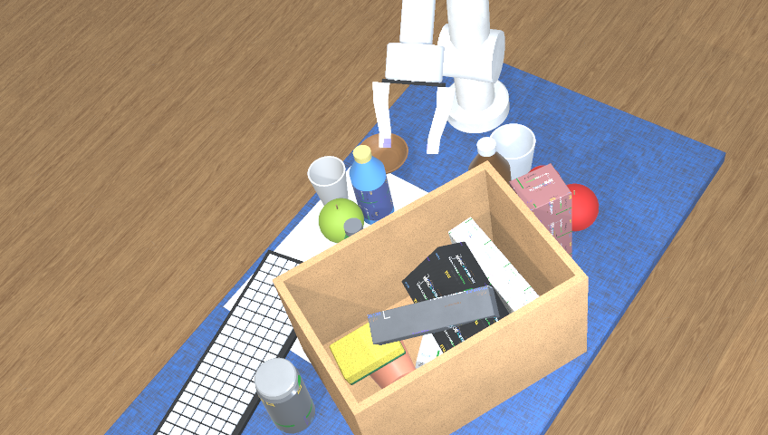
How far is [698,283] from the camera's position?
2561 mm

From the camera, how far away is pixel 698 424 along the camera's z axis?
2350 millimetres

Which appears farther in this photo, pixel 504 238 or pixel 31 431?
pixel 31 431

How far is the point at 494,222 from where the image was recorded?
1.675m

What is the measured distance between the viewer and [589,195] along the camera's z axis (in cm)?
170.9

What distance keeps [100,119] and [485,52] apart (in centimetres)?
178.8

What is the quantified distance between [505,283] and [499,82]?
1.773 ft

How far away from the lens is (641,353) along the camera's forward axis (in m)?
2.473

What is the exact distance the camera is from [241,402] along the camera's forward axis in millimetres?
1639

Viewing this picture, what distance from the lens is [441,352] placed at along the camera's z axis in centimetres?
157.7

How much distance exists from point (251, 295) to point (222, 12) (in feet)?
6.150

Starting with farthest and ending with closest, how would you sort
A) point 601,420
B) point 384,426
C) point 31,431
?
1. point 31,431
2. point 601,420
3. point 384,426

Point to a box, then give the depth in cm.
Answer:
[494,265], 154.2 cm

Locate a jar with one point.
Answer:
[284,395]

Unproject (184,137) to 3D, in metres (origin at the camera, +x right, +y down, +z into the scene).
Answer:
(-0.605, -0.243, 3.110)

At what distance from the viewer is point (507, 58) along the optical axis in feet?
10.171

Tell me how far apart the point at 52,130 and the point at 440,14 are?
1272mm

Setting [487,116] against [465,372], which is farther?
[487,116]

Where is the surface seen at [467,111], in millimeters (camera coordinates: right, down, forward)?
(155, -195, 1899)
